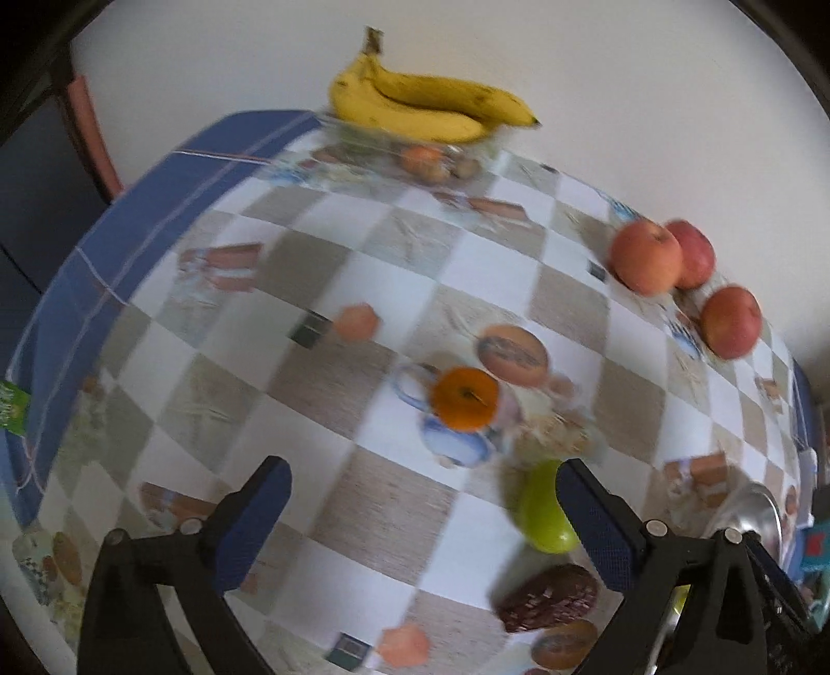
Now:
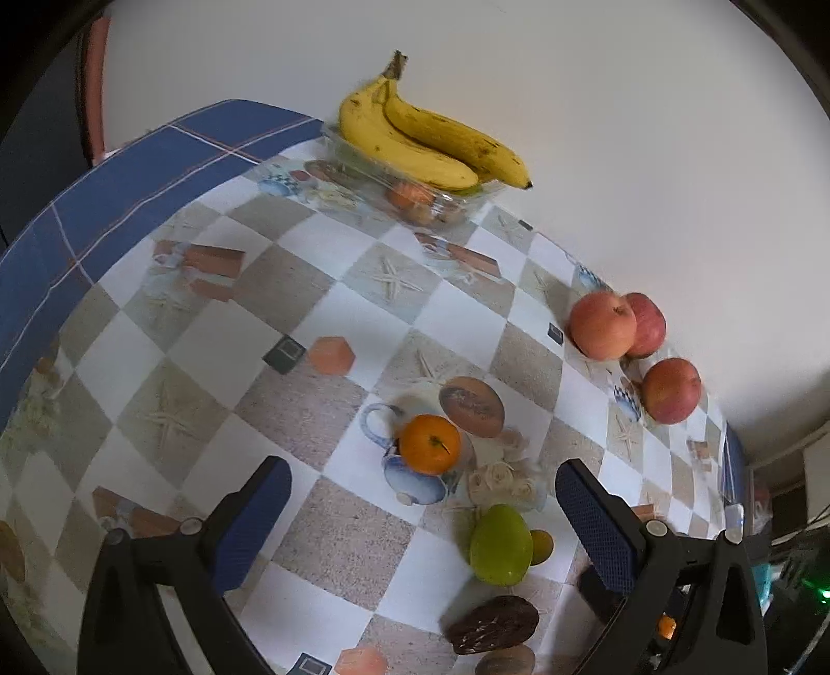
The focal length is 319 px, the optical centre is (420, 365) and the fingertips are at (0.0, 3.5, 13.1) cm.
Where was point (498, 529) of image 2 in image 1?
[547, 487]
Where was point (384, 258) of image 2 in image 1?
[401, 221]
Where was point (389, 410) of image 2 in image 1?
[422, 369]
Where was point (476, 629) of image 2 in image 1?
[527, 605]
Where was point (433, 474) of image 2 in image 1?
[473, 431]
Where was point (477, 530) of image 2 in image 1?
[526, 492]
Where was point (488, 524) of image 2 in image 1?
[536, 482]
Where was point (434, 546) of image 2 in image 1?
[480, 511]
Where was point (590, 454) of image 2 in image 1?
[650, 399]
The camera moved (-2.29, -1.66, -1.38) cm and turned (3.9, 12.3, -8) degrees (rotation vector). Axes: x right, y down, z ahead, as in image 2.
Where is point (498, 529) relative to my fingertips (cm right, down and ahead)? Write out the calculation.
Match in image 1: (547, 487)
Lens distortion: large, but it mostly cancels out here
Corrected for the turn = (547, 487) rotated by (-3.9, -12.3, 8) degrees = (457, 517)
Shift in x = 457 − 498 = -41 px
Pixels from centre = 457 − 420 = 37 px
Depth = (focal length × move right − pixels from centre × move ahead) / shift = (319 × (-2.29) − 37 × (-1.38)) / (-41) = (-730.51 − (-51.06)) / (-41) = -679.45 / (-41) = 16.6 cm
Right of the camera ≈ 4.6 cm
Down from the camera ≈ 9.6 cm
Offset = (right, down, depth) − fingertips = (4.6, 9.6, 16.6) − (0.0, 3.5, 13.1) = (4.6, 6.1, 3.5) cm
Between the fingers? no
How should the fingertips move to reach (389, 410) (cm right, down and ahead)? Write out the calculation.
Match in image 1: (422, 369)
Lens distortion: small
Corrected for the turn = (422, 369) rotated by (-3.9, -12.3, 8) degrees = (350, 386)
Shift in x = 350 − 389 = -39 px
Pixels from centre = 350 − 420 = -70 px
Depth = (focal length × move right − pixels from centre × move ahead) / shift = (319 × (-2.29) − (-70) × (-1.38)) / (-39) = (-730.51 − 96.6) / (-39) = -827.11 / (-39) = 21.2 cm
Right of the camera = (x − centre x) × depth / focal length = (389 − 420) × 21.2 / 319 = -2.1 cm
Down from the camera = (y − centre y) × depth / focal length = (410 − 365) × 21.2 / 319 = 3.0 cm
Offset = (right, down, depth) − fingertips = (-2.1, 3.0, 21.2) − (0.0, 3.5, 13.1) = (-2.1, -0.5, 8.1) cm
Between the fingers? no
